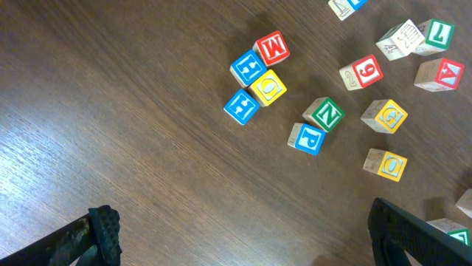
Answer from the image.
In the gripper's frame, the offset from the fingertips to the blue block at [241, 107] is 6 millimetres right, 21 millimetres down and 186 millimetres forward.
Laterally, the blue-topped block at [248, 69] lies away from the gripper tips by 13 millimetres right.
